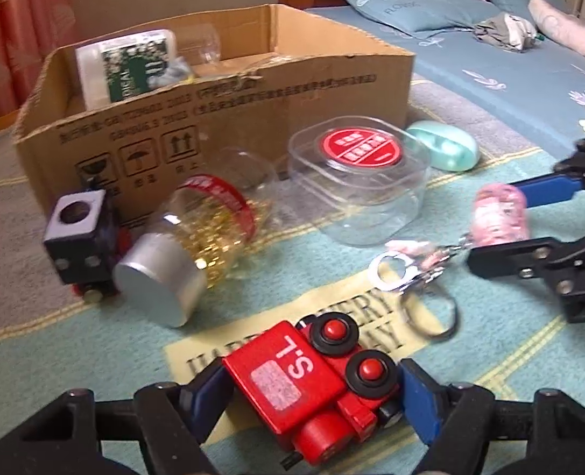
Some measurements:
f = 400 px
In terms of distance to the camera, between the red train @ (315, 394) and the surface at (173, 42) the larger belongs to the surface at (173, 42).
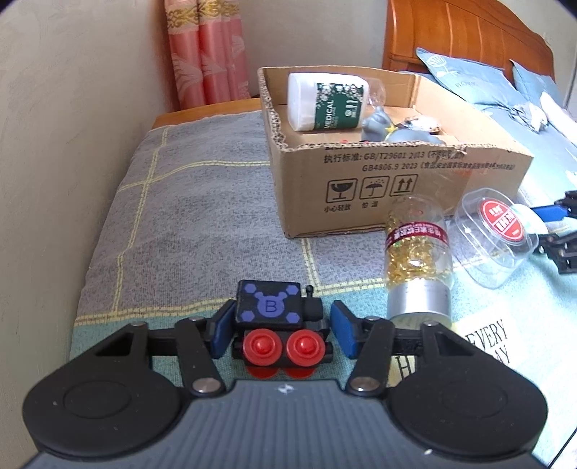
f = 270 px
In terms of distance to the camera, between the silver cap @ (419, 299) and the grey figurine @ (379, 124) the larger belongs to the grey figurine.
